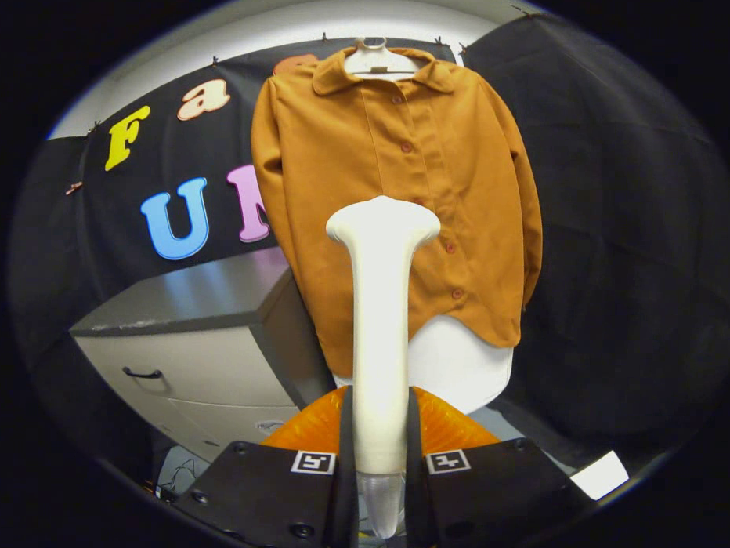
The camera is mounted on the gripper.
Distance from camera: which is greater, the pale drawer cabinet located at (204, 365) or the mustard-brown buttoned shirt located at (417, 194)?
The mustard-brown buttoned shirt
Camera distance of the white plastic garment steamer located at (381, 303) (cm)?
13 cm
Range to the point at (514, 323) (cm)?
41 cm
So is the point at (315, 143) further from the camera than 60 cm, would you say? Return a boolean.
False
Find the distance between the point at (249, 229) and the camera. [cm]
85 cm
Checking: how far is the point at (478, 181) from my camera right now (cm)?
34 cm
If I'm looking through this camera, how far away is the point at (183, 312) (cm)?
25 cm
